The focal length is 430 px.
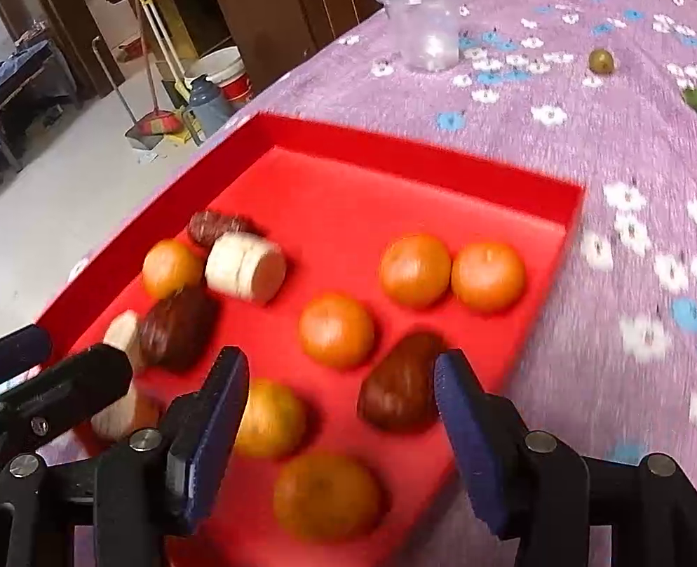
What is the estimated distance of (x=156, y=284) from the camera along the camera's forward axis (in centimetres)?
22.5

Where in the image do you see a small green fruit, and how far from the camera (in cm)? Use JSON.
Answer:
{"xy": [600, 62], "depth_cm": 27.8}

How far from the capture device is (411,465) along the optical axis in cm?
15.8

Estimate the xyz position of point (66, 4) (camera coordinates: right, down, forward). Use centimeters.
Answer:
(-224.0, -214.6, 232.0)

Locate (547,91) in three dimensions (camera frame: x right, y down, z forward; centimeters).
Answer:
(15.7, -14.6, 28.6)

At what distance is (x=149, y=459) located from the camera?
0.233 feet

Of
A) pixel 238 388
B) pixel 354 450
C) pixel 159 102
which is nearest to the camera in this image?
pixel 238 388

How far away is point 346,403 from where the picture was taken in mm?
181

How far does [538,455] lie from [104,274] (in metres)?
0.259

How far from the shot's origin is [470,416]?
0.088 metres

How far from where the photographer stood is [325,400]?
0.605 ft

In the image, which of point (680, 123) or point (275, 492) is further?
point (680, 123)

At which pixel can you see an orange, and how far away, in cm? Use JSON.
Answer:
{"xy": [326, 497], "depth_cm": 13.0}

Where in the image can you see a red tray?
(557,245)

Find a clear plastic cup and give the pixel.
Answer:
[428, 15]

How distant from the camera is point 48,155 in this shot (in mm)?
2493

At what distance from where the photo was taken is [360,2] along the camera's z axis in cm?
124.8

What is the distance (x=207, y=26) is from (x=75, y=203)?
1.144 m

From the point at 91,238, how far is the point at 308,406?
6.155ft

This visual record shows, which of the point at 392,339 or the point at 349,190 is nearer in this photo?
the point at 392,339

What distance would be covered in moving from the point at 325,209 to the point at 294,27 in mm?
1372
